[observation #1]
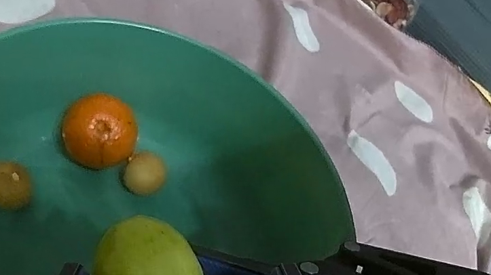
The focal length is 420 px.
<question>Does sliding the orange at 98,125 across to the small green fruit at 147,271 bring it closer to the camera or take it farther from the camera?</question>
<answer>Closer.</answer>
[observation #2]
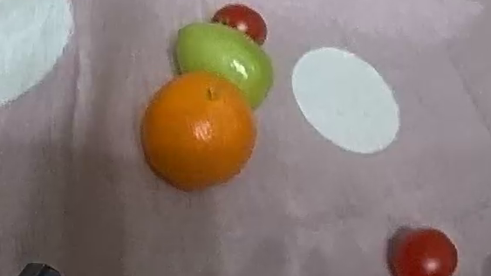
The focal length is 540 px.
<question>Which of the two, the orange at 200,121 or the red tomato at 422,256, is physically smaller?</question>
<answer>The red tomato.</answer>
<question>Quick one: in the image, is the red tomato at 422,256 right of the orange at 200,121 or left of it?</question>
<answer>Right.</answer>
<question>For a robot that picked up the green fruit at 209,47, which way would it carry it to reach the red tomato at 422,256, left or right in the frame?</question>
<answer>Right.</answer>
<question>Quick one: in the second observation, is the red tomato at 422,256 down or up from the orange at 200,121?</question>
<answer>Down.</answer>
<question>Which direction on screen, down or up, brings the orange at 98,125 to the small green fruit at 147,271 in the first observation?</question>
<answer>Down.</answer>
